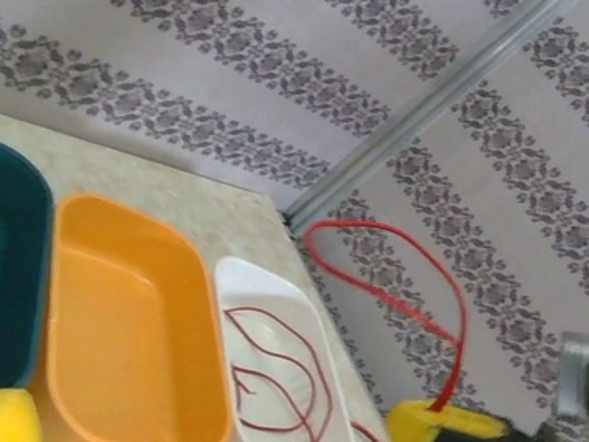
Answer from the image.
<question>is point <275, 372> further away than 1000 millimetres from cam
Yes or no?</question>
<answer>no</answer>
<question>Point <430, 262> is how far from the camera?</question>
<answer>approx. 89.7 centimetres</answer>
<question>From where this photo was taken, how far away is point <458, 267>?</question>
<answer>approx. 86.9 centimetres</answer>
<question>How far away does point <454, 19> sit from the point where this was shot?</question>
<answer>approx. 81.4 centimetres</answer>
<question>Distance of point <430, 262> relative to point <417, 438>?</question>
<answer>approx. 59.6 centimetres</answer>
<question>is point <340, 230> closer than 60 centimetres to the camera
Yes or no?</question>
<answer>no</answer>
